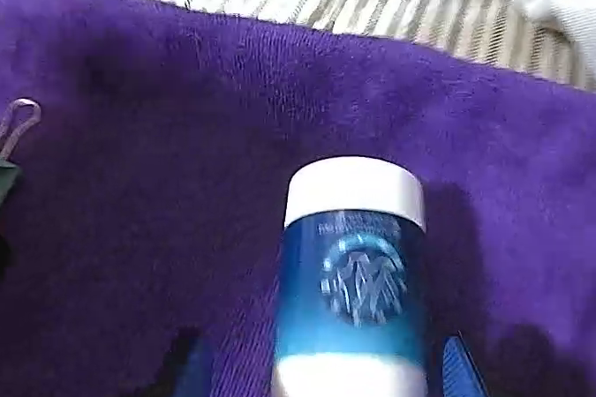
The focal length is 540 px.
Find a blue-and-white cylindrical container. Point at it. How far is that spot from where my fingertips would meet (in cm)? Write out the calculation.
Where the fingertips would meet: at (332, 351), depth ≈ 12.9 cm
Blue-and-white cylindrical container: at (348, 374), depth ≈ 10.7 cm
Forward = object depth − fingertip depth = 10.7 − 12.9 = -2.2 cm
Right of the fingertips ≈ 0.3 cm
Down from the fingertips ≈ -0.2 cm
Distance = √(forward² + right² + down²) = √((-2.2)² + 0.3² + (-0.2)²) = 2.2 cm
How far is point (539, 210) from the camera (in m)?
0.14
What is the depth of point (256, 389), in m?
0.14
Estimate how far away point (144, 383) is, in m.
0.14
